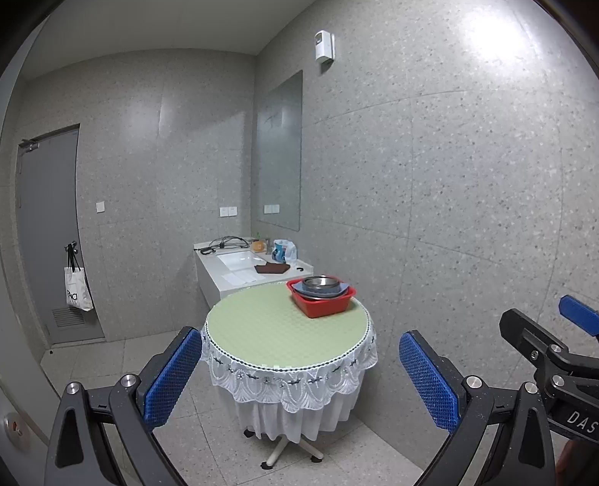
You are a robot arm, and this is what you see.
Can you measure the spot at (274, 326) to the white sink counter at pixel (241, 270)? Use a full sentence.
Taking depth into account, the spot at (274, 326) and the white sink counter at pixel (241, 270) are 801 mm apart.
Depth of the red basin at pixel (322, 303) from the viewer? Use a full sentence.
In camera coordinates, the red basin at pixel (322, 303) has a depth of 810 mm.
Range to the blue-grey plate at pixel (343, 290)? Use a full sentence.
The distance from the camera to the blue-grey plate at pixel (343, 290) comes out to 866 mm.
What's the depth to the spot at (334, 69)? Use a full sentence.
The distance from the camera to the spot at (334, 69) comes out to 1090 mm.
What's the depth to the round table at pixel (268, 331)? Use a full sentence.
Along the camera's viewing axis, the round table at pixel (268, 331) is 735 mm out.
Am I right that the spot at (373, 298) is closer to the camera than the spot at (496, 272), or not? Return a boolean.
False
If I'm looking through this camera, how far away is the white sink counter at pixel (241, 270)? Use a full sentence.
The estimated depth of the white sink counter at pixel (241, 270) from the camera is 1512 mm.
